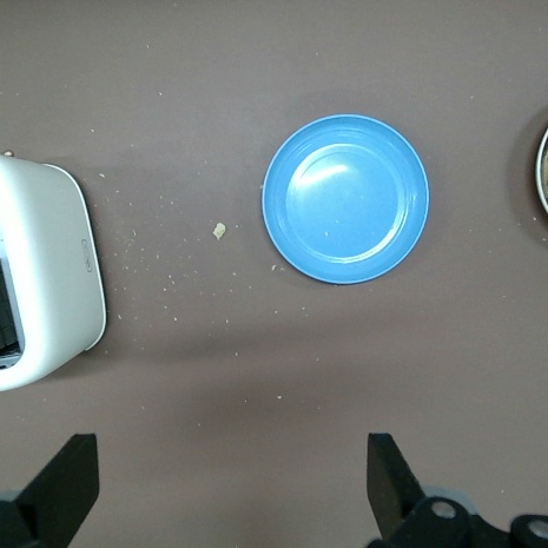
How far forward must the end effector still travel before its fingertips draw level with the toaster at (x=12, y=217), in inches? 9.7
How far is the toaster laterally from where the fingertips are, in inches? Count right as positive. -8.4
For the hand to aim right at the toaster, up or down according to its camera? up
